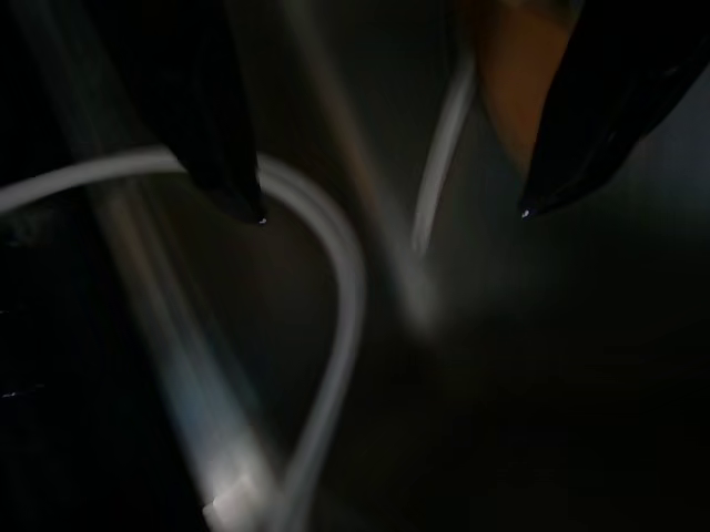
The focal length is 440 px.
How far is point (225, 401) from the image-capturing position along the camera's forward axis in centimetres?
25.0

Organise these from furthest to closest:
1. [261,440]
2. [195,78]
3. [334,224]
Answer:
1. [334,224]
2. [261,440]
3. [195,78]

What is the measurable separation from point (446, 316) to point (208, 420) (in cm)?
18.5

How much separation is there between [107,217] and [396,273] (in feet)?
0.642

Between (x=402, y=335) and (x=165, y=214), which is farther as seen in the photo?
(x=402, y=335)

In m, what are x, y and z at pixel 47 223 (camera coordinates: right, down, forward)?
(-0.188, -0.029, 0.271)

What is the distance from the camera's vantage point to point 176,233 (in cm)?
25.6

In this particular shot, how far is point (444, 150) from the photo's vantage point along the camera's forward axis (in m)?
0.326

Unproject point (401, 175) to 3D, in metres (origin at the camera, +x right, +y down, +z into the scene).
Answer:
(0.038, -0.073, 0.336)

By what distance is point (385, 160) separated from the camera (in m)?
0.335

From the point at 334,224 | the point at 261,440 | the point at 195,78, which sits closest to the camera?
the point at 195,78

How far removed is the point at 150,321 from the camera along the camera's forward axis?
26.3cm

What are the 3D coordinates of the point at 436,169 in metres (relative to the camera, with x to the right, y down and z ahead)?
(0.064, -0.077, 0.331)

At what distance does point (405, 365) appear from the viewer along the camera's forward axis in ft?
1.025

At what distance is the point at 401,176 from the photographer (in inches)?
13.23

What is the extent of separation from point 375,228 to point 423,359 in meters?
0.103

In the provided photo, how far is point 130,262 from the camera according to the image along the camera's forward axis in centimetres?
26.1

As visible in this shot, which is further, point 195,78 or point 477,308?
point 477,308

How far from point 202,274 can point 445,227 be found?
7.14 inches

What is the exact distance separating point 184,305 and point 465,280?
7.94 inches

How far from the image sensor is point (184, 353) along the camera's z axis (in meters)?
0.256

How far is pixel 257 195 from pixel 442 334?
0.263 m

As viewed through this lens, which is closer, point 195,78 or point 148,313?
point 195,78
